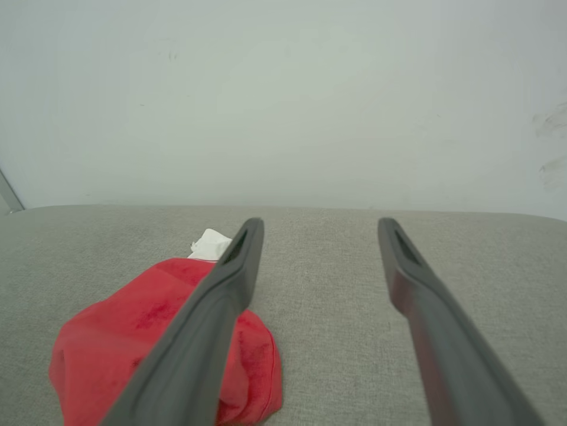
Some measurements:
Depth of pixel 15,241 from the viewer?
502 millimeters.
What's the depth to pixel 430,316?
67 millimeters.
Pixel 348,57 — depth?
513 millimeters.
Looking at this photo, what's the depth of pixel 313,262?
351 millimeters.
